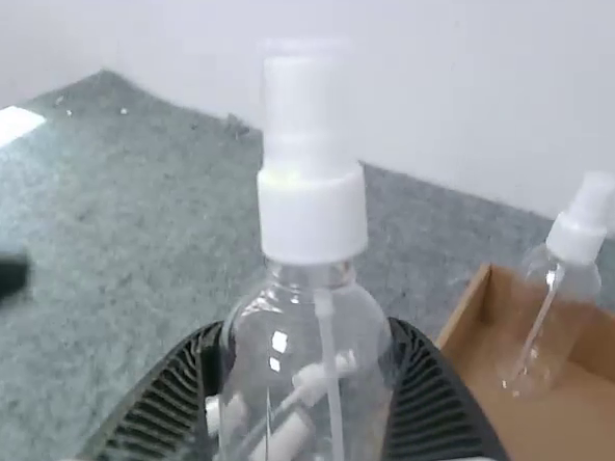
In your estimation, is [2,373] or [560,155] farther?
[560,155]

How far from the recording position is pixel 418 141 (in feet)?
1.57

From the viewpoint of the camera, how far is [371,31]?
1.460ft

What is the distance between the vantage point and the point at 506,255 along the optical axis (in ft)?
1.27

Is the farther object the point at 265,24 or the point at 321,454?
the point at 265,24

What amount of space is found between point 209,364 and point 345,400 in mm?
33

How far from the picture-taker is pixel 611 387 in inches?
11.82

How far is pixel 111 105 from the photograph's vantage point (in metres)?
0.54

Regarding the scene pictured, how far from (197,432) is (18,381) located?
0.846ft

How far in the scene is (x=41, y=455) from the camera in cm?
25.5

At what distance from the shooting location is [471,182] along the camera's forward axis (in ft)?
1.55

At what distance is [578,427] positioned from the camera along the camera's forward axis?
282mm

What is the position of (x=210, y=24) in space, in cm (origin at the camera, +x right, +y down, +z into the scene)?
(-10.5, -22.4, 52.0)

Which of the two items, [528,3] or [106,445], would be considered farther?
[528,3]

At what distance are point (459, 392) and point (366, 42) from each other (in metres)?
0.42

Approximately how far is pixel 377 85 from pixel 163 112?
235 mm

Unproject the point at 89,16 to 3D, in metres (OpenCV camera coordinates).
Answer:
(-0.267, -0.264, 0.592)
